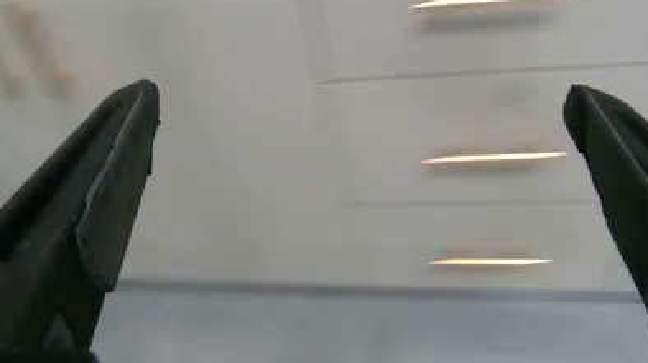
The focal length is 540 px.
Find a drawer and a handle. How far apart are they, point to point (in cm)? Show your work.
Drawer: at (415, 120), depth ≈ 68.1 cm
Handle: at (23, 13), depth ≈ 65.3 cm
Difference in the image plane ≈ 49.8 cm
Depth difference = 68.1 - 65.3 = 2.8 cm
Straight-line distance = √(difference in the image plane² + depth difference²) = √(49.8² + 2.8²) = 49.9 cm
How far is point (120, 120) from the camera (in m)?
0.106
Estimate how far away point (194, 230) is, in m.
0.891
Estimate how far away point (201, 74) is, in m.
0.681
